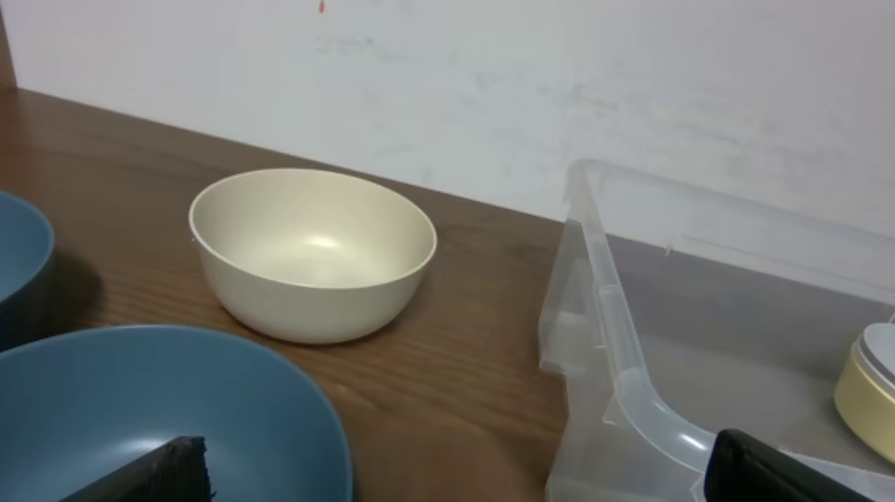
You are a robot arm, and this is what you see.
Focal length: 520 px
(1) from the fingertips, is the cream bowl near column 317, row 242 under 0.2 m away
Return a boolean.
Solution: False
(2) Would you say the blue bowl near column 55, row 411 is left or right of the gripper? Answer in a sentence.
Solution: To reach the blue bowl near column 55, row 411, the hand has to go left.
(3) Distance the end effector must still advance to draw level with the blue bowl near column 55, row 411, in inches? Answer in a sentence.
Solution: Looking down the gripper's axis, the fingertips are behind the blue bowl near column 55, row 411 by 4.6 in.
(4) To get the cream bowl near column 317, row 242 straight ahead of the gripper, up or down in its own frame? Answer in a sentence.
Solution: In the end effector's frame, the vertical direction toward the cream bowl near column 317, row 242 is down.
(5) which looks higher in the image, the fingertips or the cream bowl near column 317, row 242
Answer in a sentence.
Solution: The cream bowl near column 317, row 242 is higher in the image.
